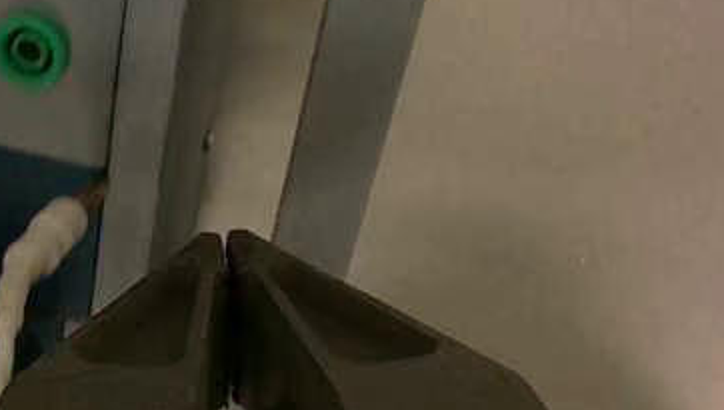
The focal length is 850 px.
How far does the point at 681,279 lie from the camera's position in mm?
276

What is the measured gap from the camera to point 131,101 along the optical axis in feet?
0.491

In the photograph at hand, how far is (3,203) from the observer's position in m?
0.163

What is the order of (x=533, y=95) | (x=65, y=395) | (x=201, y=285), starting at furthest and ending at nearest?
(x=533, y=95)
(x=201, y=285)
(x=65, y=395)

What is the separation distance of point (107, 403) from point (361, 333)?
0.108 ft

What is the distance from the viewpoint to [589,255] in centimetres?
27.3

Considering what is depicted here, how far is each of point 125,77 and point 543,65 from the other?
136mm

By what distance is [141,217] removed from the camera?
16.2 centimetres

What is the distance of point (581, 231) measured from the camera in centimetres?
27.0

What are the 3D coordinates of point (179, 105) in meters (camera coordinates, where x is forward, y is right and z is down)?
(0.155, -0.034, -0.018)

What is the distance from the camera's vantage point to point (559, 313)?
283mm

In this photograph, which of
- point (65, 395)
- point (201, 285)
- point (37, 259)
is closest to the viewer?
point (65, 395)

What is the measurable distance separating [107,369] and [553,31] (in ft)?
0.616

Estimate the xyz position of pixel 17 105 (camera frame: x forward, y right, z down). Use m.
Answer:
(0.152, -0.065, -0.019)

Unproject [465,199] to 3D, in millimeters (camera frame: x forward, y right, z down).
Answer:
(266, 29, -2)

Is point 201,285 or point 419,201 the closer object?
point 201,285

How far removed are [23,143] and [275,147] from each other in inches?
4.34

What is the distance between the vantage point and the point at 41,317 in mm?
175

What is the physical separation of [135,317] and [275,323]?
19mm

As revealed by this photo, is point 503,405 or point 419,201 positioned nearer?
point 503,405

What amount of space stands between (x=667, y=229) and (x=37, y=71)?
19.0 centimetres

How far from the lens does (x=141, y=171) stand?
0.515 ft

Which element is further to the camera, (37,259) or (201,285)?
(37,259)
